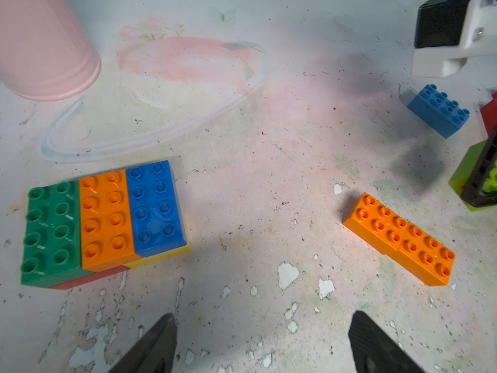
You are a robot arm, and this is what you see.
[request] Would the gripper's fingertips need to travel more than 140 mm in a straight line to reach the blue brick at [439, 111]? (yes/no)
[reply] yes
[request] Which lateral direction should the end effector move to get clear of the part-built block at [372, 220]?
[reply] left
[request] To be placed on the part-built block at [372, 220], does the blue brick at [439, 111] have to go down or up in the frame?
[reply] down
